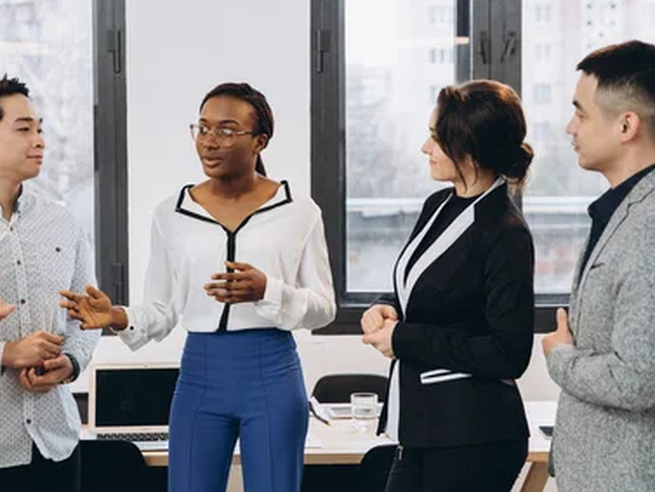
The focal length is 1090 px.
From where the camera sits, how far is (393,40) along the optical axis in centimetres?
439

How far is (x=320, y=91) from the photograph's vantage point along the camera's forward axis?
4.28m

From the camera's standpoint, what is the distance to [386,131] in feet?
14.5

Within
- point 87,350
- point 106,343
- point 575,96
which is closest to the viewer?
point 575,96

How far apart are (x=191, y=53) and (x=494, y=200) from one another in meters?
2.10

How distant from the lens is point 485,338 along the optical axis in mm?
2296

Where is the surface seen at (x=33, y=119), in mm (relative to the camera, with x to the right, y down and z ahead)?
(-757, -327, 2759)

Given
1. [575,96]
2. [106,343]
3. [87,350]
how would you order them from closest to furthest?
[575,96] < [87,350] < [106,343]

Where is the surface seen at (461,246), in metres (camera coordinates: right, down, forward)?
(0.28, 0.00, 2.34)

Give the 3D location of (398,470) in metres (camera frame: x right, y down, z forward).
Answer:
(0.15, 0.49, 2.41)

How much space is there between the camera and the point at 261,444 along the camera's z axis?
8.99 feet

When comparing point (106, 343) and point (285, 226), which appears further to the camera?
point (106, 343)

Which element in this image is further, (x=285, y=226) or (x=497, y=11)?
(x=497, y=11)

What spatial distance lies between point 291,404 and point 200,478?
30 centimetres

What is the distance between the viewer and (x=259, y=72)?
4194 millimetres

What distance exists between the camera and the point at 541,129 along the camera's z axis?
4438mm

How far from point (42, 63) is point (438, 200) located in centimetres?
233

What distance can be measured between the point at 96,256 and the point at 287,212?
5.43 feet

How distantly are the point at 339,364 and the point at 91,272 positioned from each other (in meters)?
1.59

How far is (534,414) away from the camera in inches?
149

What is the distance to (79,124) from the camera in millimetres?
4305

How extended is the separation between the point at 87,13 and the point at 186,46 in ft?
1.51
